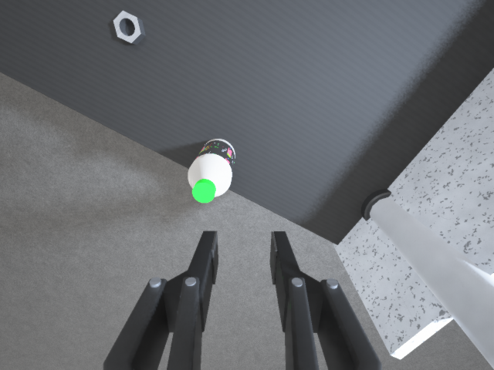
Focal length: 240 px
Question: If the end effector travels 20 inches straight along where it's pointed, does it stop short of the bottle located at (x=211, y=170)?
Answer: no

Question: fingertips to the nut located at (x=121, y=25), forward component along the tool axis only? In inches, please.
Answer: The nut located at (x=121, y=25) is 13.1 inches ahead.

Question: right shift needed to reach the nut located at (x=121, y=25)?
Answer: no

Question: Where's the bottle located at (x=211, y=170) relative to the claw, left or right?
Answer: My answer: left.

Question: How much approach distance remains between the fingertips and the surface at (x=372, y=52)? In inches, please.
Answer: Still 13.6 inches.

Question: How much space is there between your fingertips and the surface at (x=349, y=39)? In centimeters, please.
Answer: approx 42.1 centimeters

